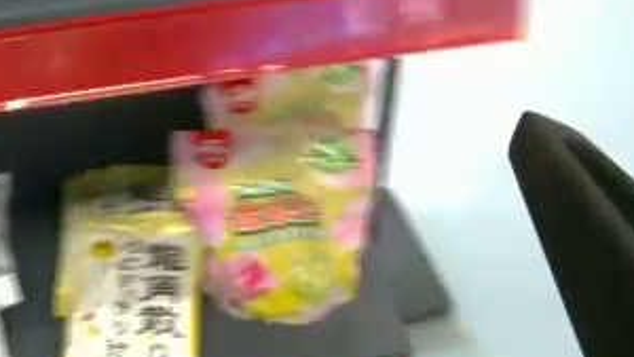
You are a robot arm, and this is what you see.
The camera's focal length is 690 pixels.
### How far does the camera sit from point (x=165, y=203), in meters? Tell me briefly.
In camera coordinates, point (x=165, y=203) has a depth of 0.766 m.

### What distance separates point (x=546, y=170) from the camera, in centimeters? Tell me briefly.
The depth of point (x=546, y=170) is 12.2 cm.

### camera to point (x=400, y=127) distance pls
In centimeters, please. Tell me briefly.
The camera sees point (x=400, y=127) at a depth of 167.8 cm.

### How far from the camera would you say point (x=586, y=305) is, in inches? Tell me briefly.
From the lens, point (x=586, y=305) is about 4.4 in away.

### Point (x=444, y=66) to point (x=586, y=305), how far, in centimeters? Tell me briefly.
In the real scene, point (x=444, y=66) and point (x=586, y=305) are separated by 177.2 cm, point to point.

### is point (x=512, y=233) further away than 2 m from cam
no

